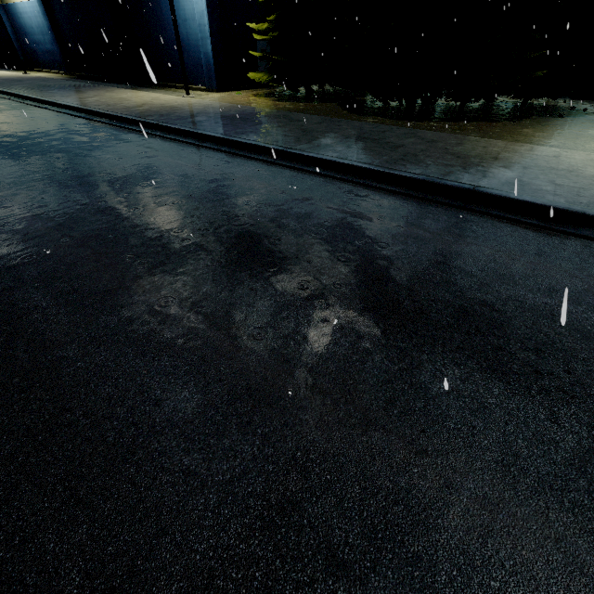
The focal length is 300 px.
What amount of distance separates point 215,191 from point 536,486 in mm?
6628

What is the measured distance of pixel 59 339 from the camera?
315 centimetres

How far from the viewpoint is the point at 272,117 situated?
471 inches

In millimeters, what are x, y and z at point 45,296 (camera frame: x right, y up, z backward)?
(-3110, 6, -3680)

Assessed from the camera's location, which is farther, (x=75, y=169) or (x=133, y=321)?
(x=75, y=169)

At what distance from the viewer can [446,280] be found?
4.06 meters

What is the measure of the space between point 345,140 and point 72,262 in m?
7.99

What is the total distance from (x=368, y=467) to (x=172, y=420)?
1.61 meters

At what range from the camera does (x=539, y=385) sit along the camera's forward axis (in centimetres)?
280

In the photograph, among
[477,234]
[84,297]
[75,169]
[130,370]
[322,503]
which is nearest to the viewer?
[322,503]

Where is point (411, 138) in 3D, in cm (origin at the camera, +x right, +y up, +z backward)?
(364, 502, -942)

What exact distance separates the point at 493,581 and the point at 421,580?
0.42 m

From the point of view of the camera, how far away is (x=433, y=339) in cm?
323

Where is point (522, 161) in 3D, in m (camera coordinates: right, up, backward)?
(5.78, 3.46, -7.60)

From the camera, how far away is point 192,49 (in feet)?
63.3

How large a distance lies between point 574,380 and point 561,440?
76 cm

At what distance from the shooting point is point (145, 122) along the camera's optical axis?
10.9 metres

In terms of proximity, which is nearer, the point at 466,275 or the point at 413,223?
the point at 466,275

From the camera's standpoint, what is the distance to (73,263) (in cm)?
425

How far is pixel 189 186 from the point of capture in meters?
6.67

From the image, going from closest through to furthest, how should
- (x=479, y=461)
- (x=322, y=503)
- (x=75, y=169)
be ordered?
(x=322, y=503), (x=479, y=461), (x=75, y=169)

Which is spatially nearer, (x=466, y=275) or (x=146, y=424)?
(x=146, y=424)

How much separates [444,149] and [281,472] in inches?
367
